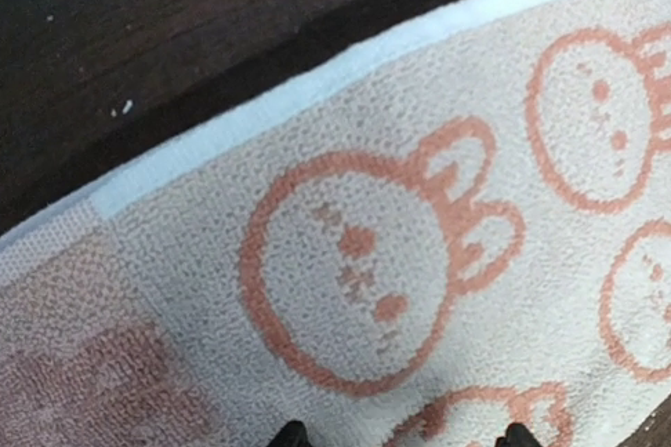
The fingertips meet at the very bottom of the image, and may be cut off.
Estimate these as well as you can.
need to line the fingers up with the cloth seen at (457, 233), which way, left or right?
Right.
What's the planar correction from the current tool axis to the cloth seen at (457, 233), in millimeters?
Right 11 mm, then up 40 mm.
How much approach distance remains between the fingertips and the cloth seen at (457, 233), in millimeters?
26 mm.
